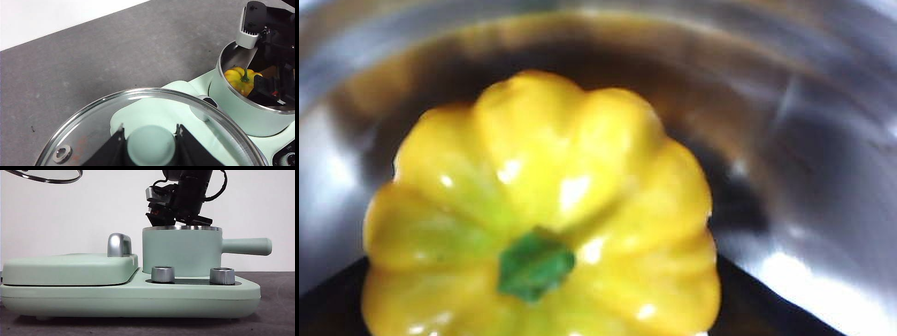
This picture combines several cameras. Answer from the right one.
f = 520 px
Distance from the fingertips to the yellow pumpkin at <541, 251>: 2.8 centimetres.
